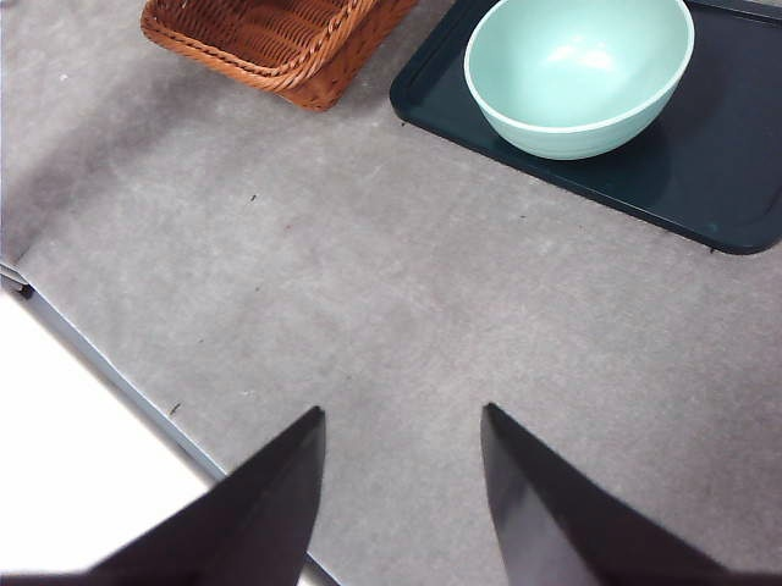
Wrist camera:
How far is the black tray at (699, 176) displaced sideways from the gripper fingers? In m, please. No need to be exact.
0.17 m right to line up with the black tray at (699, 176).
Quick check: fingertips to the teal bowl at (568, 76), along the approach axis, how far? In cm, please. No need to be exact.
The teal bowl at (568, 76): 29 cm.
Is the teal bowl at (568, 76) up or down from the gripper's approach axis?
To aim directly at the teal bowl at (568, 76), the end effector must shift, in its own frame, up.
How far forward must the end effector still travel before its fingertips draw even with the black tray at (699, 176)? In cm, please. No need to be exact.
The black tray at (699, 176): 21 cm.
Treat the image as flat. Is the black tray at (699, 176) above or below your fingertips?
In the image, the black tray at (699, 176) is above the fingertips.
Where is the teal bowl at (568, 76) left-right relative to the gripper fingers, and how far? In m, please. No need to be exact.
Probably 0.11 m right.
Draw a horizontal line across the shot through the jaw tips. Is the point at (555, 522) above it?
No.
